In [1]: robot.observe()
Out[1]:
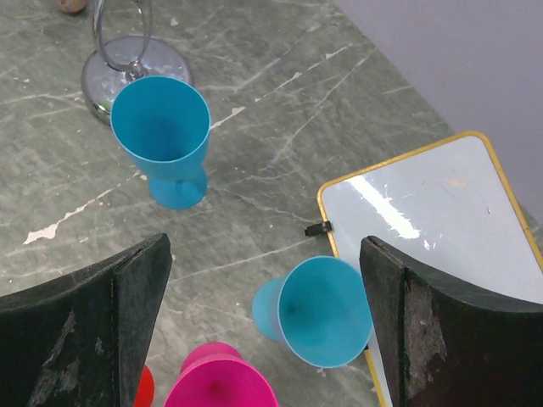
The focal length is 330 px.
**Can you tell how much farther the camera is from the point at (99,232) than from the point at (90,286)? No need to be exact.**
Depth difference is 32 cm.

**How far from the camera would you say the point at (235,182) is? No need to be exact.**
Somewhere near 45 cm.

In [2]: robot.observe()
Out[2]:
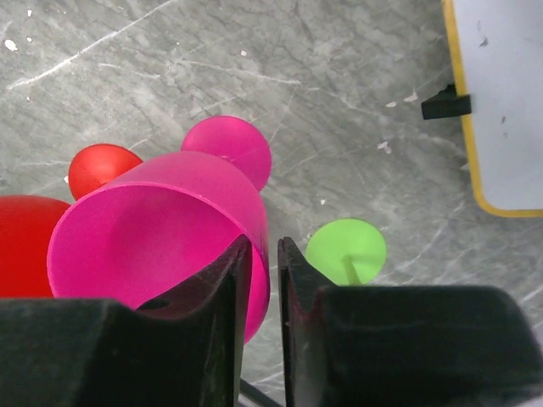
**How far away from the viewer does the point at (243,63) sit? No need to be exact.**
I'd estimate 25 cm.

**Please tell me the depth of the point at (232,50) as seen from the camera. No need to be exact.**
24 cm or so.

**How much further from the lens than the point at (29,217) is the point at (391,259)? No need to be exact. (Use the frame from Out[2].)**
The gap is 14 cm.

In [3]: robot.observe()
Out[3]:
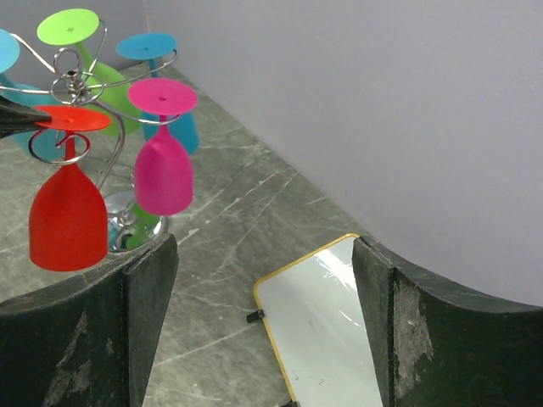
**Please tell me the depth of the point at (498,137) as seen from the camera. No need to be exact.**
It's about 44 cm away.

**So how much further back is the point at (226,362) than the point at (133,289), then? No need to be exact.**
Around 44 cm deeper.

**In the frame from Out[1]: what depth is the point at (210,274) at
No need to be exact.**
About 41 cm from the camera.

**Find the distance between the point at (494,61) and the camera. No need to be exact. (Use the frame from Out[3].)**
40 cm from the camera.

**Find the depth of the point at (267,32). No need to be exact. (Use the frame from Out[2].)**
Maybe 24 cm.

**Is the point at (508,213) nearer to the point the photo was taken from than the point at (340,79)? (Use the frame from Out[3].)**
yes

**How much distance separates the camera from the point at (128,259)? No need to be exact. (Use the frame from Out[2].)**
It's about 17 cm away.

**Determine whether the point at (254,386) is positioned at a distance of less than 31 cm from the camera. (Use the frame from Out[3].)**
no

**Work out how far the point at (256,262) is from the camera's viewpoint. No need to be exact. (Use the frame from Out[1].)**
About 43 cm.

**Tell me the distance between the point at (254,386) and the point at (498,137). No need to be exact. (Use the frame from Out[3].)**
That's roughly 52 cm.

